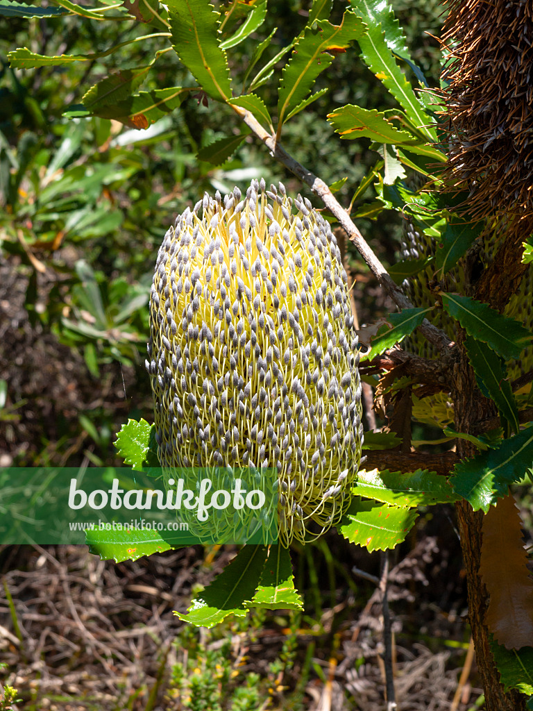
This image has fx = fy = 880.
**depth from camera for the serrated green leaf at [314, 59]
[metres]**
0.364 metres

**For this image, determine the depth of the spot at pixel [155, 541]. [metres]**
0.339 metres

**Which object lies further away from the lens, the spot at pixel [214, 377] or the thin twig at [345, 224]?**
the thin twig at [345, 224]

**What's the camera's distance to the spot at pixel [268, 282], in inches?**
12.3 inches

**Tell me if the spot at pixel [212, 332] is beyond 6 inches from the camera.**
yes

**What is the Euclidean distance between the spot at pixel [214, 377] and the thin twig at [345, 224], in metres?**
0.097 metres

